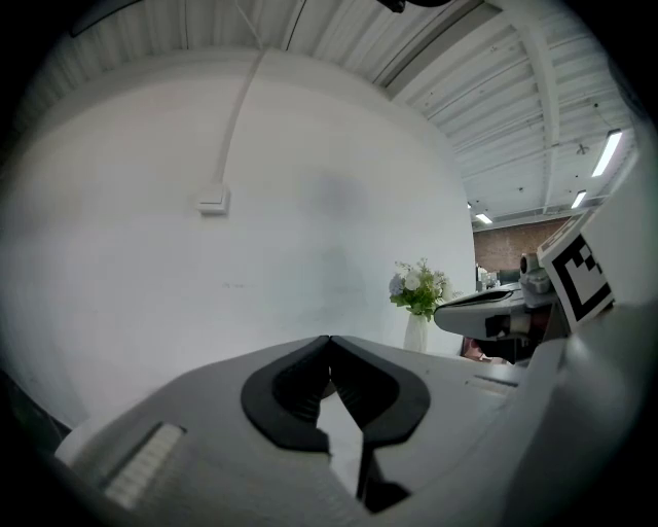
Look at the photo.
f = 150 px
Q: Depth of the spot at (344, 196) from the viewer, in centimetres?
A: 61
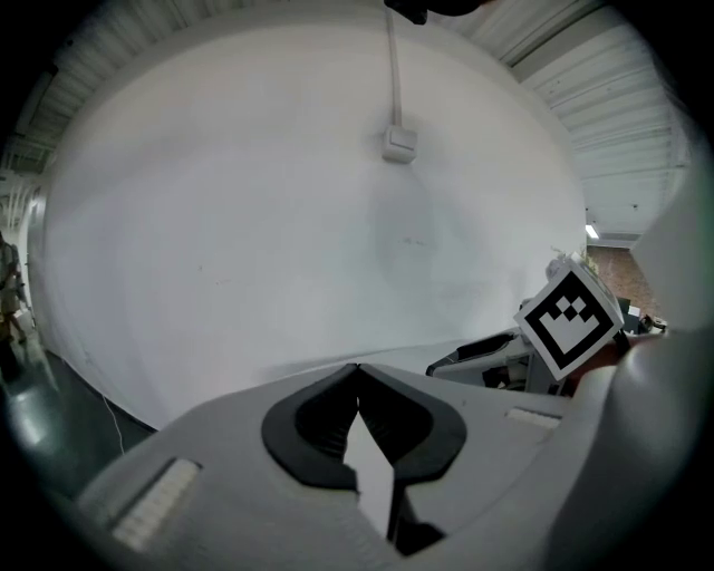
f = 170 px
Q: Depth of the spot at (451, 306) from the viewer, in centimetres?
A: 50
